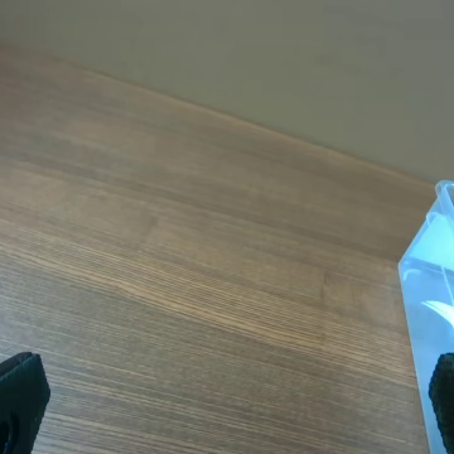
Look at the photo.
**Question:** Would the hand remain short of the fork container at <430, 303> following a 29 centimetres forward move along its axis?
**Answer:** No

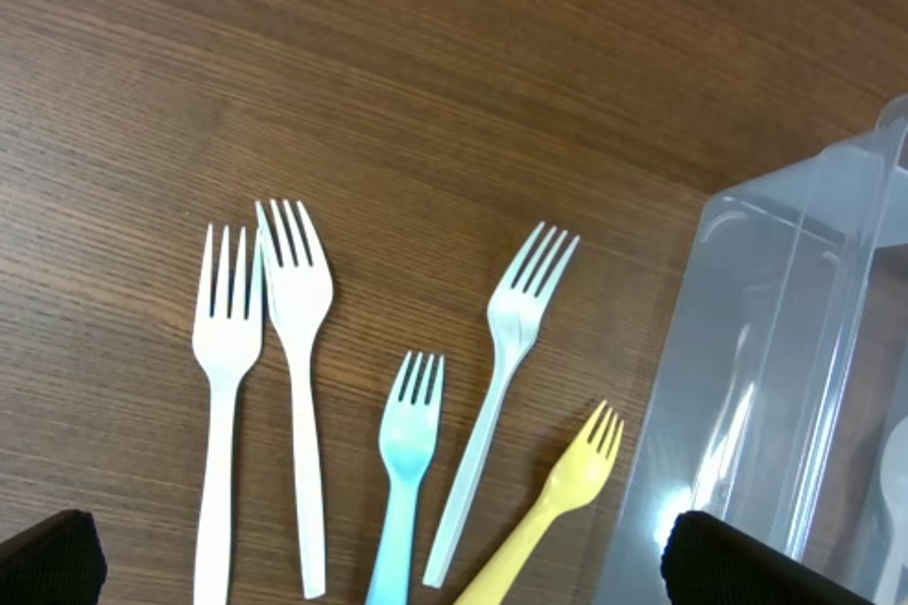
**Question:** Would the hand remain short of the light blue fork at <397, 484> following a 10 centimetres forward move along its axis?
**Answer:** Yes

